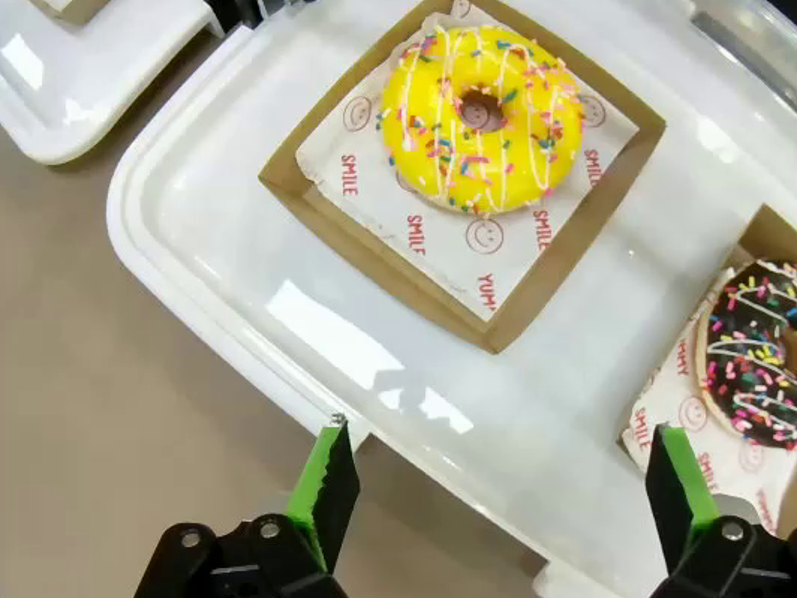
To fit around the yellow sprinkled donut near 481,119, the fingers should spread nine centimetres.
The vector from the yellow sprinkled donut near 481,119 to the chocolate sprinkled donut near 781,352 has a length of eighteen centimetres.
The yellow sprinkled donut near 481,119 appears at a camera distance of twenty-four centimetres.
